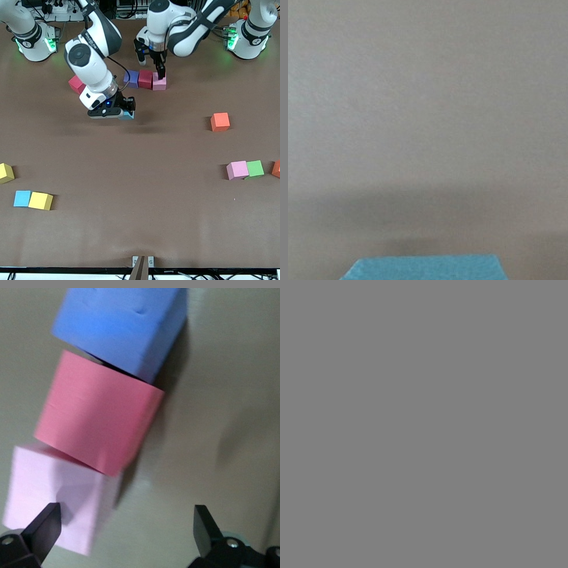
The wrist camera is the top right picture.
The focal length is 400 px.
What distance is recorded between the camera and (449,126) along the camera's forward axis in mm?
288

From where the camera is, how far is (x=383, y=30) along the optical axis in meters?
0.301

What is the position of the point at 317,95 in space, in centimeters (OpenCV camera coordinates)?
(-8.6, -3.4, 32.1)

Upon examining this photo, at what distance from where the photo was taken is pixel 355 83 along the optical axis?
31.0 centimetres

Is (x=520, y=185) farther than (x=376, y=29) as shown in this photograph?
No

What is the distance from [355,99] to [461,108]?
83mm

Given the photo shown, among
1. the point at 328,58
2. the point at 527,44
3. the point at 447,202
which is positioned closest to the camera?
the point at 527,44

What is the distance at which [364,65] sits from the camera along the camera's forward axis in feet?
1.007

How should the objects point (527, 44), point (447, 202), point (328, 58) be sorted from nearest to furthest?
point (527, 44), point (447, 202), point (328, 58)

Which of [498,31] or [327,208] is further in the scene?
[327,208]

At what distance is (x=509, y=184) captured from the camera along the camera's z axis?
275mm

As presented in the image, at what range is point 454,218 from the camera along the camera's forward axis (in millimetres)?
289

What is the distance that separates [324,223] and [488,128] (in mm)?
153

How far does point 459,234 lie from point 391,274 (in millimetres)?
159

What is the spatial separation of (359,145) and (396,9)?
10.4cm

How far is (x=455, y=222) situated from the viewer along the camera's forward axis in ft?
0.948

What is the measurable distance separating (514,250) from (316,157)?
0.169m

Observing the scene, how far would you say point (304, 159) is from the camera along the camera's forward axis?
1.074 ft

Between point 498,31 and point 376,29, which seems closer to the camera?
point 498,31

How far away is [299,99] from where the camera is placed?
32.6cm

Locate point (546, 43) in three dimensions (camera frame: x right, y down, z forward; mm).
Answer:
(79, -64, 264)

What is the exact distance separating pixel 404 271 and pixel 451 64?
0.585 ft

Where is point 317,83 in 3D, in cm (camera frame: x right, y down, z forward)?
(-8.6, -4.4, 32.0)
